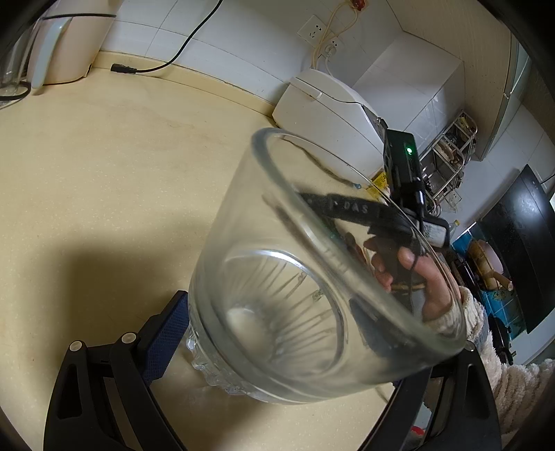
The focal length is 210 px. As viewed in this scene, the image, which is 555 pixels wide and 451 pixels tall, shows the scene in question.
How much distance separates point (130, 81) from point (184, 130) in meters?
0.223

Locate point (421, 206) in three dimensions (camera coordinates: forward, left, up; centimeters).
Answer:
(14.8, -12.6, 2.4)

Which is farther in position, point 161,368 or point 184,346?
point 184,346

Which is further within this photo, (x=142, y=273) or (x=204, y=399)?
(x=142, y=273)

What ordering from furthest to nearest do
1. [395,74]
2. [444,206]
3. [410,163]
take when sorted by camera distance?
1. [444,206]
2. [395,74]
3. [410,163]

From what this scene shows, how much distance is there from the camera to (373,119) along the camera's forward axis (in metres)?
0.387

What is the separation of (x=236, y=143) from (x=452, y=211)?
4.451 feet

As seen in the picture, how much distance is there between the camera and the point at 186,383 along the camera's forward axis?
8.9 cm

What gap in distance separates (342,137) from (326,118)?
58 mm

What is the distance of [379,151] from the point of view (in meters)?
0.425

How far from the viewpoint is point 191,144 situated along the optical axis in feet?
0.805

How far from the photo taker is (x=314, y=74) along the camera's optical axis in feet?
1.399

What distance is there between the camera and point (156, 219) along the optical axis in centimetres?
14.7

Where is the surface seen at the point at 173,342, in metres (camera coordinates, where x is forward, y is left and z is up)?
(0.088, 0.049, -0.054)

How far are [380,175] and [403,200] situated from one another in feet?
1.998

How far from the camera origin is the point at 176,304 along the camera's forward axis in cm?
9.8

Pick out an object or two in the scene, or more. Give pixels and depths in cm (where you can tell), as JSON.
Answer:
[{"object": "table", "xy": [104, 173], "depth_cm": 13.8}, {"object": "glass jar", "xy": [312, 277]}]

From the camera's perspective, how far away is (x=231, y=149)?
0.299m
